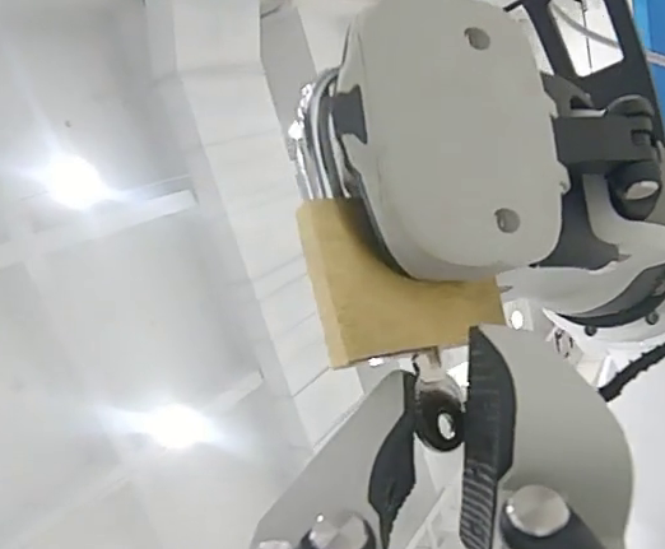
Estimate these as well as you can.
A string stretched from the spot at 218,503 to the small silver key at 437,405 would measure 3.95 m.
When the spot at 218,503 and the small silver key at 437,405 are compared by camera distance, the farther is the spot at 218,503.
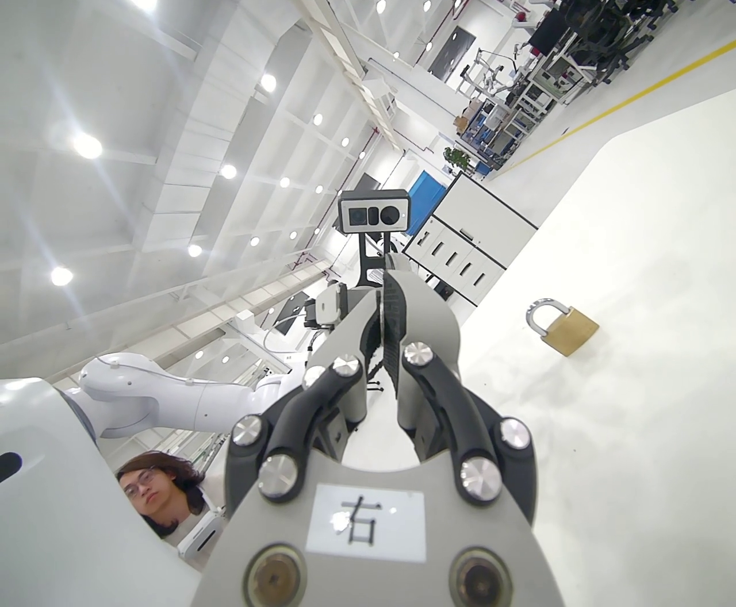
A string stretched from the spot at 524,231 to the spot at 582,193 would measure 1.60 m.
When the brass padlock at 566,332 and the spot at 444,324 are compared by camera distance, the farther is the brass padlock at 566,332.
